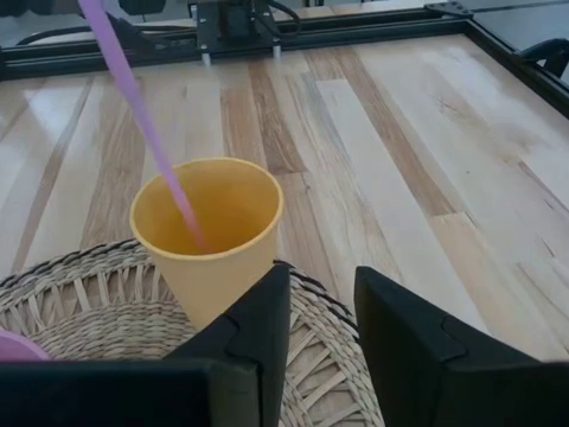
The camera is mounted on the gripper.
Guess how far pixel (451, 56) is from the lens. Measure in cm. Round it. The depth is 55 centimeters.
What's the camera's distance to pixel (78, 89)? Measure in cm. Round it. Roughly 53 centimeters.
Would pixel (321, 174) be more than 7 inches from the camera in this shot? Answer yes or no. yes
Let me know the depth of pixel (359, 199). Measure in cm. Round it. The camera is 36 centimeters from pixel (359, 199).
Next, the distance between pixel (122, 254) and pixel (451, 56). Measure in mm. ~512 millimeters
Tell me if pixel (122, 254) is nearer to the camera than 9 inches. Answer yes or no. no
